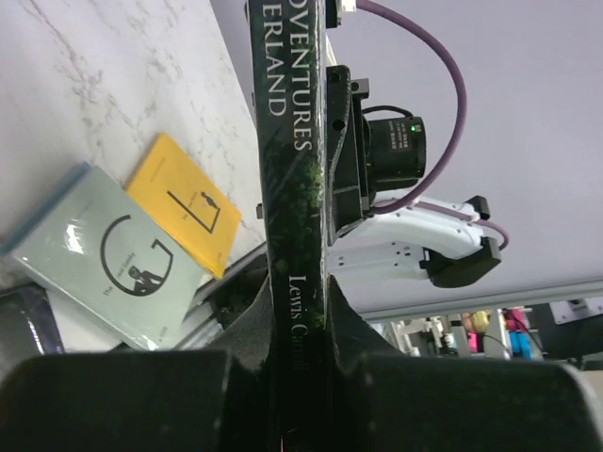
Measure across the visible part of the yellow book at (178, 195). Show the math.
Actual size ≈ 21.1 cm
Edges: (144, 161), (230, 247)
Size in the image = √((230 - 144)² + (247 - 161)²) = 122 px
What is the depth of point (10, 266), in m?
0.375
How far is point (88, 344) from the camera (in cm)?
42.6
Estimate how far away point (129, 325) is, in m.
0.441
